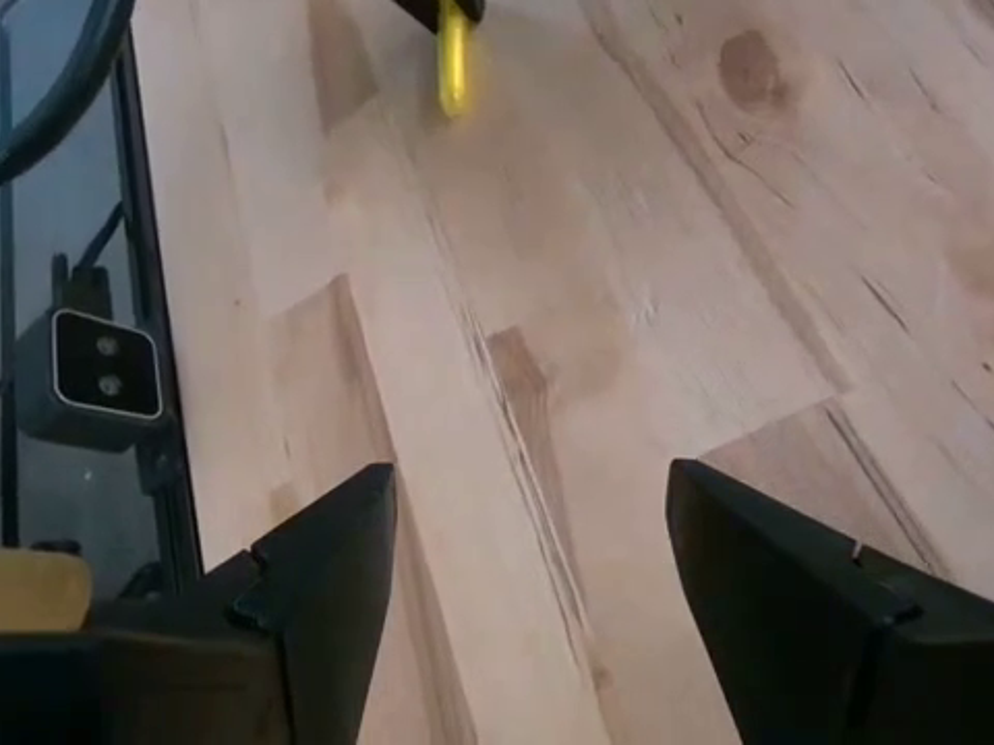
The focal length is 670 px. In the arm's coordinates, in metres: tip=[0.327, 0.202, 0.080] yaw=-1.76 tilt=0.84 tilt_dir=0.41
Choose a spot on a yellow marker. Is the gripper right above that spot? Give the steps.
Yellow marker: at (452, 106)
Where the gripper would land: (687, 525)
Offset right in the picture ≈ -0.071 m
Offset up in the picture ≈ 0.157 m
Picture right, in the arm's axes = (cos(yaw), sin(yaw)) = (cos(-1.76), sin(-1.76)) = (-0.188, -0.982)
Picture up, in the arm's axes = (-sin(yaw), cos(yaw)) = (0.982, -0.188)
Move = offset right * picture right + offset up * picture up = -0.071 * (-0.188, -0.982) + 0.157 * (0.982, -0.188) = (0.168, 0.040) m
Goal = tip + move = (0.327, 0.202) + (0.168, 0.040) = (0.495, 0.242) m
Distance to move = sqrt(0.168^2 + 0.040^2) = 0.173 m
Lined up (within 0.02 m)? 0.173 >= 0.02, so no
